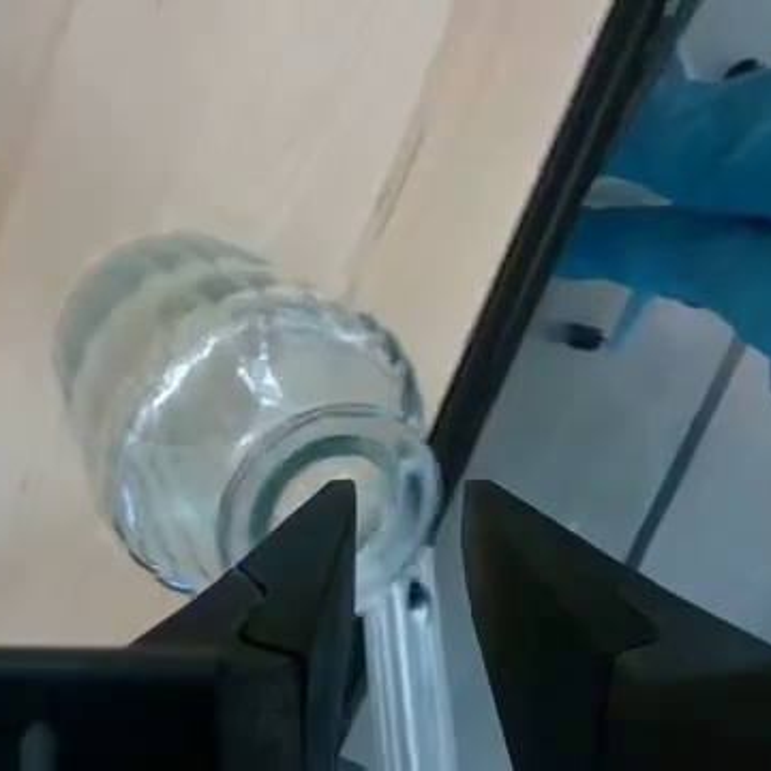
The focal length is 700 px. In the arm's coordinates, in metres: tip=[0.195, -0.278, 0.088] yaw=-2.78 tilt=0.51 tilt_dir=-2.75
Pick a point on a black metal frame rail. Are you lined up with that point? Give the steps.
Black metal frame rail: at (545, 236)
Spot straight below the gripper: (218, 359)
Gap right in the image ≈ 0.114 m
Gap up in the image ≈ 0.027 m
Image right, in the arm's axes = (cos(yaw), sin(yaw)) = (cos(-2.78), sin(-2.78)) = (-0.935, -0.354)
Image up, in the arm's axes = (-sin(yaw), cos(yaw)) = (0.354, -0.935)
Move = gap right × image right + gap up × image up = 0.114 × (-0.935, -0.354) + 0.027 × (0.354, -0.935) = (-0.097, -0.066) m
New position = tip + move = (0.195, -0.278) + (-0.097, -0.066) = (0.098, -0.344) m
Length of the move = √((-0.097)² + (-0.066)²) = 0.117 m
Lined up (within 0.02 m)? 0.117 ≥ 0.02, so no
